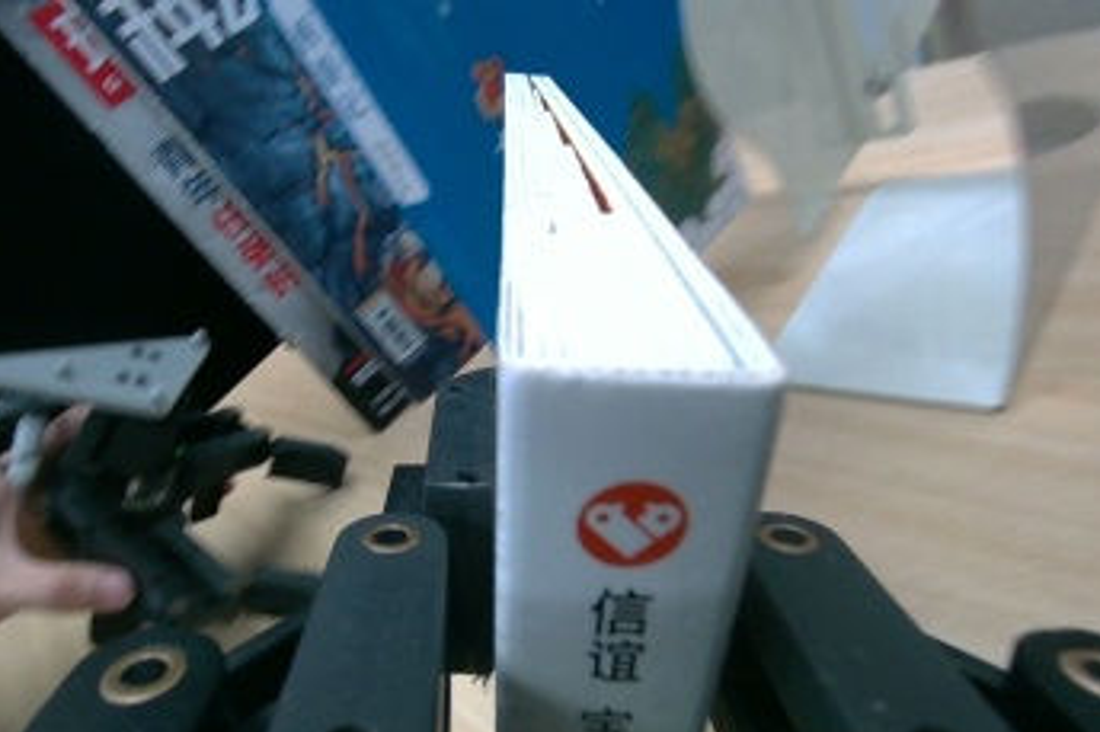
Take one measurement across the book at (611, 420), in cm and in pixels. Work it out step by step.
Actual size ~ 1.9 cm
Edge pixels: (497, 420), (778, 420)
Size in the image = 778 - 497 = 281 px
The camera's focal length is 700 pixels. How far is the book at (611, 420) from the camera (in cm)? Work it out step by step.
Distance = focal length * actual size / size in the image = 700 * 1.9 / 281 = 4.7 cm
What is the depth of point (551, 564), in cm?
5.2
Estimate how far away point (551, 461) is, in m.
0.048
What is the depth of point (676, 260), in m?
0.062
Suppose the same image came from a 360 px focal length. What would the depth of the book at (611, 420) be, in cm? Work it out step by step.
Distance = focal length * actual size / size in the image = 360 * 1.9 / 281 = 2.4 cm
